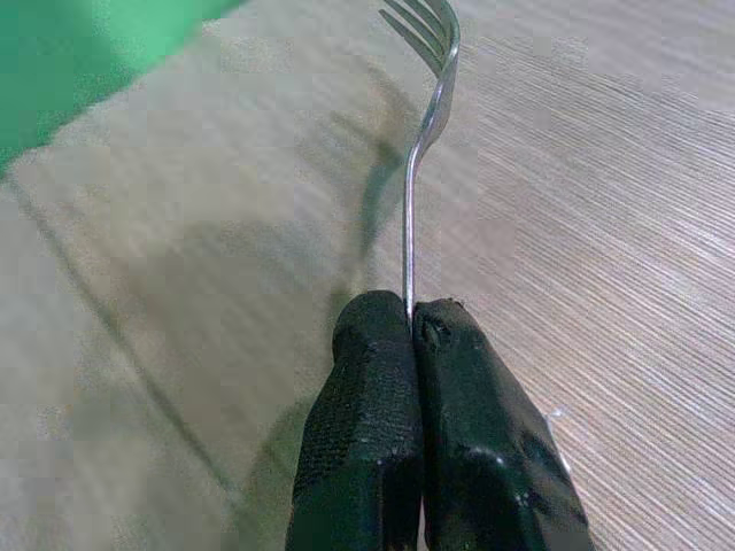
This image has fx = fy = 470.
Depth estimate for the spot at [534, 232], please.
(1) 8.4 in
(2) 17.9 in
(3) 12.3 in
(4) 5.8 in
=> (4) 5.8 in
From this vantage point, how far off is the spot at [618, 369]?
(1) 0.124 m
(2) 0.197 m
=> (1) 0.124 m
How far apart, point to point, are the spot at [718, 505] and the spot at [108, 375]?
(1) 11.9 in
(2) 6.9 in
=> (2) 6.9 in
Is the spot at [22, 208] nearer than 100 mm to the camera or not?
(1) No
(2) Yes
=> (1) No
